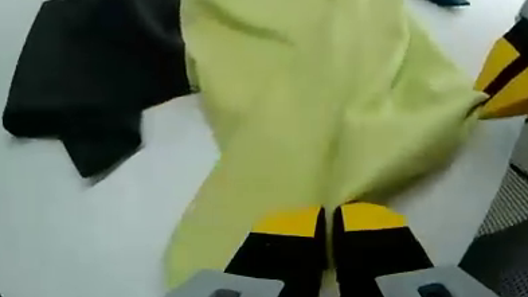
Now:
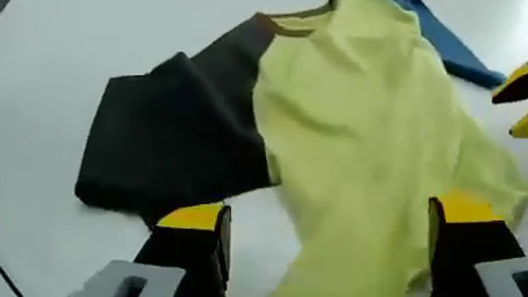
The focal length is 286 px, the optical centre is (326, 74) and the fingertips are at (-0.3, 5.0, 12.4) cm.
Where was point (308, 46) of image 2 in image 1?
out of view
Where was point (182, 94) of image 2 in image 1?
[110, 6]
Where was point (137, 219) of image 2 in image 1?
[57, 143]
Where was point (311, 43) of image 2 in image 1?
out of view
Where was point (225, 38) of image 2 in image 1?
out of view
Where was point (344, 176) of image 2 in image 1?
[271, 82]
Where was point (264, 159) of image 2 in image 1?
[183, 65]
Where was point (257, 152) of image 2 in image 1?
[178, 59]
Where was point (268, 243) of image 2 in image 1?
[184, 154]
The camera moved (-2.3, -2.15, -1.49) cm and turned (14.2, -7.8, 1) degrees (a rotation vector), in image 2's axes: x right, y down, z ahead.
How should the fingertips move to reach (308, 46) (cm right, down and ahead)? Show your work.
Same point in image 1: out of view, so can't triangulate
Depth ≈ 29.5 cm
Right of the camera = (x − centre x) × depth ÷ focal length = (308 − 326) × 29.5 ÷ 286 = -1.9 cm
Down from the camera = (y − centre y) × depth ÷ focal length = (46 − 74) × 29.5 ÷ 286 = -2.9 cm
From the fingertips = (right, down, depth) − fingertips = (-1.9, -2.9, 29.5) − (-0.3, 5.0, 12.4) = (-1.6, -7.9, 17.1) cm
Is that point where the fingertips would close? no
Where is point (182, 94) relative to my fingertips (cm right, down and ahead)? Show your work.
Same point in image 1: (110, 6)
Lens distortion: too large to triangulate
Depth ≈ 20.7 cm
Right of the camera ≈ -11.5 cm
Down from the camera ≈ 1.5 cm
From the fingertips = (right, down, depth) − fingertips = (-11.5, 1.5, 20.7) − (-0.3, 5.0, 12.4) = (-11.2, -3.5, 8.3) cm
Is that point where the fingertips would close? no
